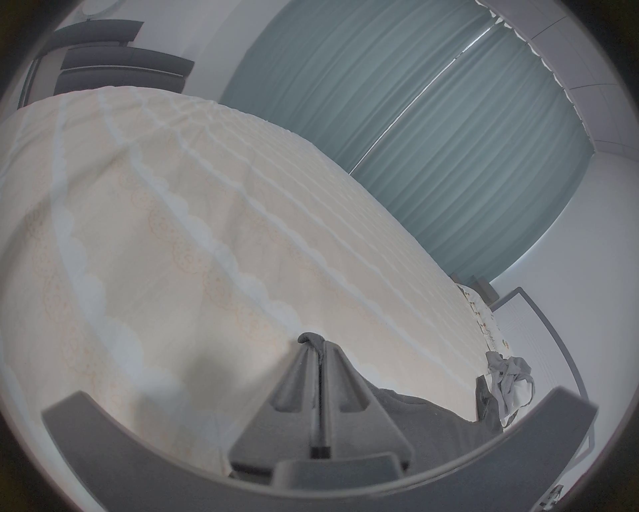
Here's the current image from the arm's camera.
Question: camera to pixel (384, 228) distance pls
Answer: 0.51 metres

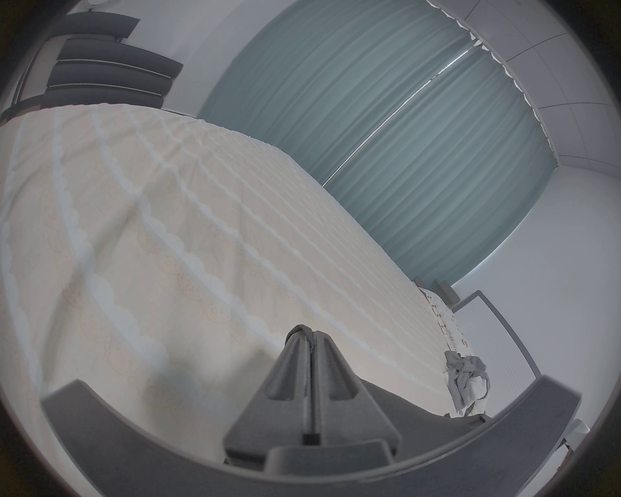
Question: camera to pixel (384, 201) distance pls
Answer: 1.40 metres

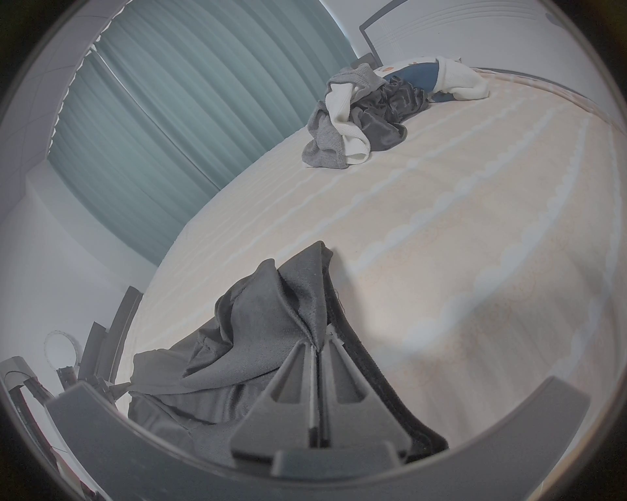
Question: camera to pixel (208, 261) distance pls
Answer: 0.36 metres

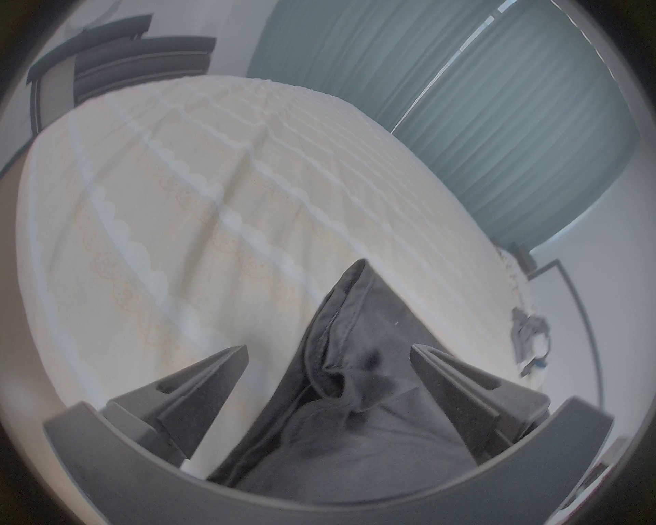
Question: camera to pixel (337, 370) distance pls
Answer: 0.11 metres

